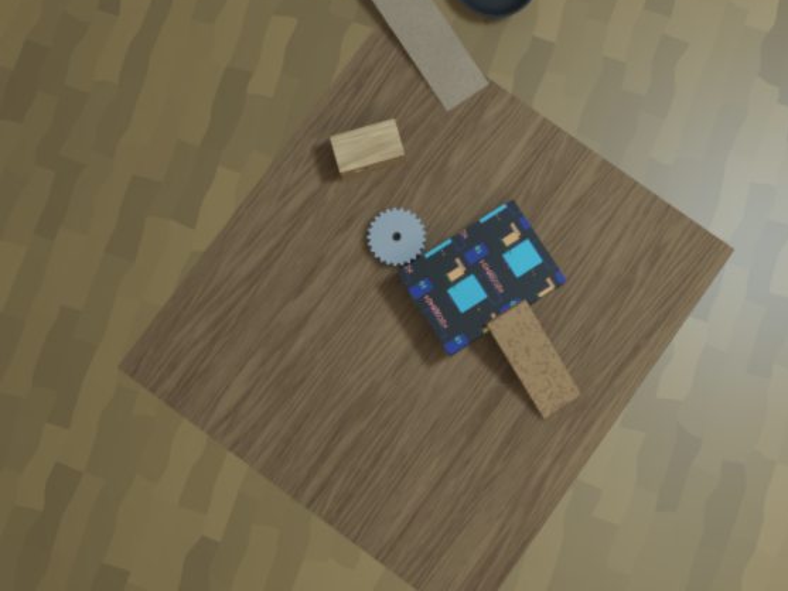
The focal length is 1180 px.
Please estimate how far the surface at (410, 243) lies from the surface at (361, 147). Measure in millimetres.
102 mm.
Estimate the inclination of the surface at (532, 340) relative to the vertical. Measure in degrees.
66°.
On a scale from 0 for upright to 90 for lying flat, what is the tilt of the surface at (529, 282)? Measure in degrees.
90°.
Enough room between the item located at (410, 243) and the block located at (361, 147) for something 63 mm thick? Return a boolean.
False
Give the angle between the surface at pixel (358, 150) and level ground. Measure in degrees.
0°.
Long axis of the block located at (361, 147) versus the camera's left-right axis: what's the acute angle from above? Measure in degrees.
16°.
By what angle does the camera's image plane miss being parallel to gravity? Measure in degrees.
84°.
